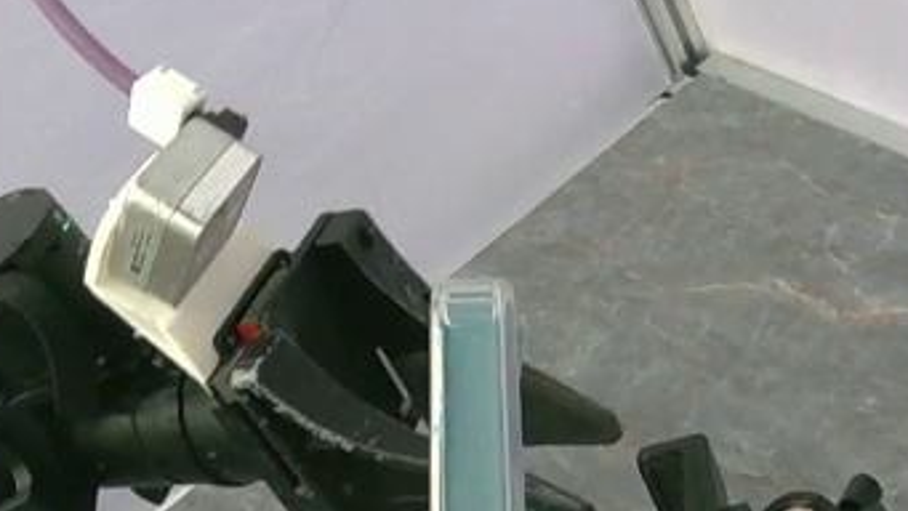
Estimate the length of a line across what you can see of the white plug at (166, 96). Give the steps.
Real span ≈ 2.1 cm
Edge pixels: (136, 129), (185, 76)
Apparent span = √((185 − 136)² + (129 − 76)²) = 72 px
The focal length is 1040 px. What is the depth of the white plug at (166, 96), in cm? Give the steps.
Depth = focal length × real span / apparent span = 1040 × 2.1 / 72 = 30.3 cm
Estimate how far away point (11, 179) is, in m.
0.71
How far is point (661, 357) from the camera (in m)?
0.65
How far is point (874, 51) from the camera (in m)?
0.67
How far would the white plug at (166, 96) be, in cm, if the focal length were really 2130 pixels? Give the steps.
Depth = focal length × real span / apparent span = 2130 × 2.1 / 72 = 62.1 cm
